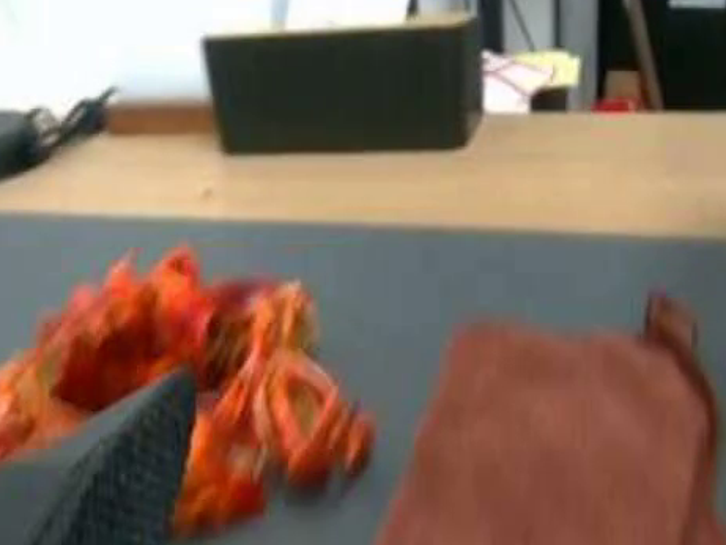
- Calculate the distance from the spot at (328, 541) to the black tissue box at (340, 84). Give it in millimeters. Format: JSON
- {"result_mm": 450}
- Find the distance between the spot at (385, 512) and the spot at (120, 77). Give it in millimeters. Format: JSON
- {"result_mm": 680}
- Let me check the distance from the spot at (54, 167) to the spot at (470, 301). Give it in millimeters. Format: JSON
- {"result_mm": 492}
